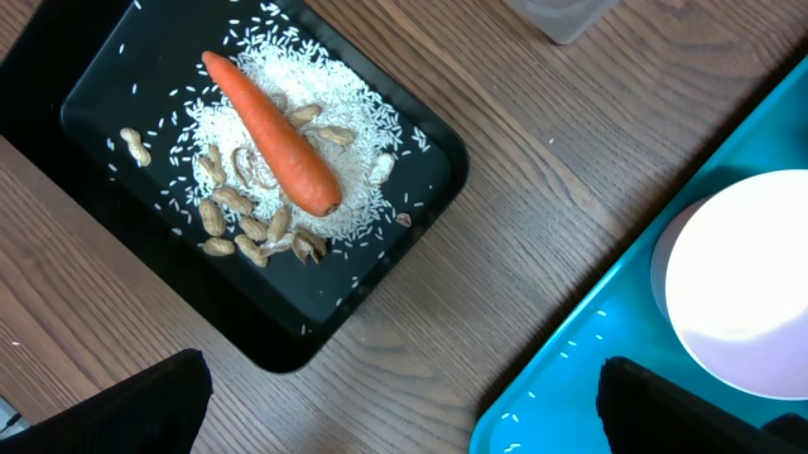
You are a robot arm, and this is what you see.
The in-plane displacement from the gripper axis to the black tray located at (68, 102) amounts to 23.9cm left and 2.5cm up.
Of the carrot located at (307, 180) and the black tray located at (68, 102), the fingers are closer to the carrot.
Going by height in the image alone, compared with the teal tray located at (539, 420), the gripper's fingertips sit higher.
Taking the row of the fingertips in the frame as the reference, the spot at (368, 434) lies below it.
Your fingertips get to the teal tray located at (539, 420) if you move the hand 9.0cm right, 16.4cm down and 11.8cm forward.
